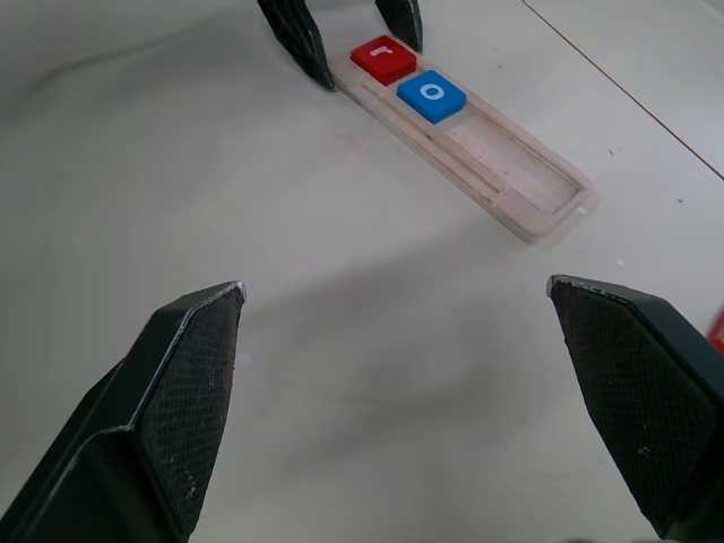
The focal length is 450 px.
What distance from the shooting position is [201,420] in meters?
0.075

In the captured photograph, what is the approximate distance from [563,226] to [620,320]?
0.159m

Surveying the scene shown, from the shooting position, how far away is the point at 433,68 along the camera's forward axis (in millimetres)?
276

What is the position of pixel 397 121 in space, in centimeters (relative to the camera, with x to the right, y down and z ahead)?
(2.3, -8.5, 25.2)

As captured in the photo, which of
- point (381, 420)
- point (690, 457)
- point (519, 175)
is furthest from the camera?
point (519, 175)

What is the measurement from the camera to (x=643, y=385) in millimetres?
69

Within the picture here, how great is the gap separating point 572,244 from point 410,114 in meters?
0.114

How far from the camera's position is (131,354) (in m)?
0.065

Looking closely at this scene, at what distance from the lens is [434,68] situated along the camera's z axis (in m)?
0.276

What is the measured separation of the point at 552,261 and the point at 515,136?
8.4 cm

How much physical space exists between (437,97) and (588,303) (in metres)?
0.204

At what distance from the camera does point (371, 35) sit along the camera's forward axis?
0.291 metres

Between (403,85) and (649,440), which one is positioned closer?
(649,440)

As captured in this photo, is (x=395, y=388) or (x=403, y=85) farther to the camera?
(x=403, y=85)

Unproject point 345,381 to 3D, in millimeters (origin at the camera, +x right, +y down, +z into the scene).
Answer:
(-4, 41, 167)

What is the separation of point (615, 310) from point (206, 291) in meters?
0.079

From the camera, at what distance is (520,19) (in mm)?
309

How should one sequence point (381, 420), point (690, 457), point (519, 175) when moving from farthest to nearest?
point (519, 175) > point (381, 420) > point (690, 457)

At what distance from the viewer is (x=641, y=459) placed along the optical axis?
0.070 meters

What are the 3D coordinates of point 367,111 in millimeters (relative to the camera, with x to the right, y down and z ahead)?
(6, -92, 255)

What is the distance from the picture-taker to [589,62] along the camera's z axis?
11.36 inches

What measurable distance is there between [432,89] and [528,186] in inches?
3.24

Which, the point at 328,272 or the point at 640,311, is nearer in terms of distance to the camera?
the point at 640,311
